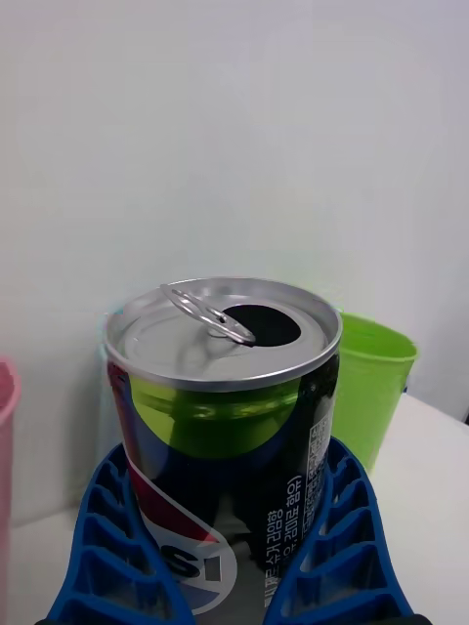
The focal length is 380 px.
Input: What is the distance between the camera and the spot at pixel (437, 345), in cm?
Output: 87.9
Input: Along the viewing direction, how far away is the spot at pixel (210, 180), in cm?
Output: 38.5
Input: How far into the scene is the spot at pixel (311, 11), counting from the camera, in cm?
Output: 38.4
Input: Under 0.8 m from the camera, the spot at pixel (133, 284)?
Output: yes
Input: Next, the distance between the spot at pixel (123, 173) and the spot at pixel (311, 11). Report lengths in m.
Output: 0.259
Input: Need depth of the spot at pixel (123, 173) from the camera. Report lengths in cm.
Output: 33.2
